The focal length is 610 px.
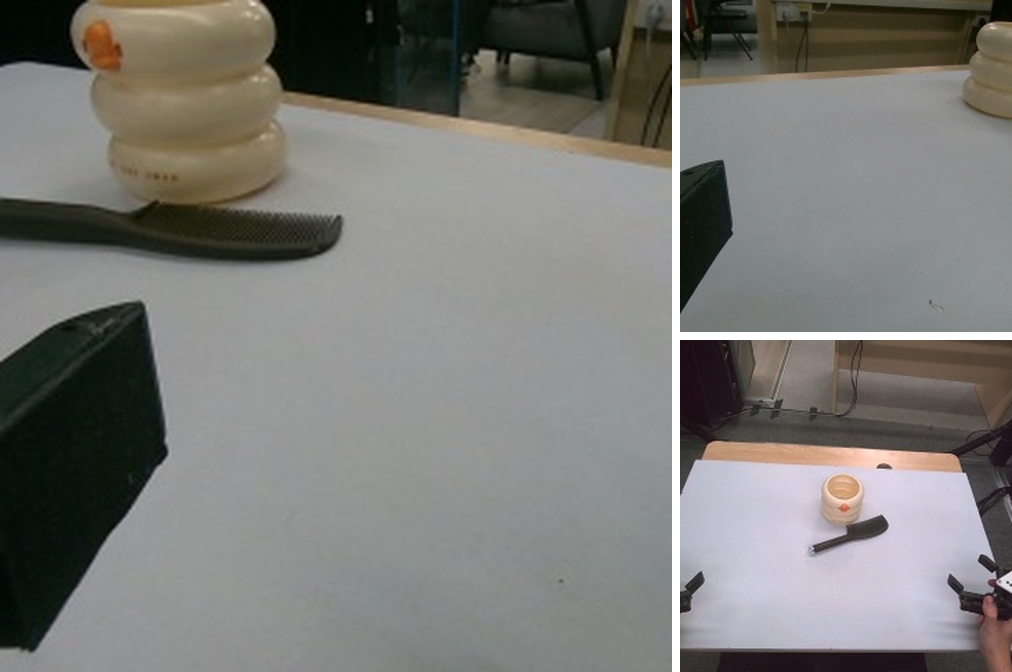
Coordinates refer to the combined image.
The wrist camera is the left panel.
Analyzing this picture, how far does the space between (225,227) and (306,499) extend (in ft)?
0.589

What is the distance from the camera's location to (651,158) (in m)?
0.437

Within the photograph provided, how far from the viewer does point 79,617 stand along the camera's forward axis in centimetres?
15.5

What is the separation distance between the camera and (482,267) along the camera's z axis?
0.912 ft

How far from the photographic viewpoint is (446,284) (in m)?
0.268

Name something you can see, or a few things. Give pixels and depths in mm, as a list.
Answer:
- container (189,96): 319 mm
- comb (124,227): 315 mm

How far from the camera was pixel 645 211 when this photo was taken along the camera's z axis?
1.039 ft

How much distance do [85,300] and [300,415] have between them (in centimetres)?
12.8

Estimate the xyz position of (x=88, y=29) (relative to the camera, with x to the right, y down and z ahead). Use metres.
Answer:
(-0.118, -0.148, 0.307)

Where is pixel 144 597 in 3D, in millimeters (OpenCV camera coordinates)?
(-47, 65, 157)

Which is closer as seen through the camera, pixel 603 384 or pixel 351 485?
pixel 351 485

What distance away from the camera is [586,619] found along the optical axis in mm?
137

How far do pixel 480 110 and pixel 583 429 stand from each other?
3032 millimetres

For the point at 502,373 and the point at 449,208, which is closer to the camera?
the point at 502,373

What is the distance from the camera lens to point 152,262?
30.4 centimetres

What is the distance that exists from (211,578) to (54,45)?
4.941 ft

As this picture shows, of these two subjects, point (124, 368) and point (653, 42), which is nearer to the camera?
point (124, 368)

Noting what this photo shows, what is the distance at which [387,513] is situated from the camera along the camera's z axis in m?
0.170
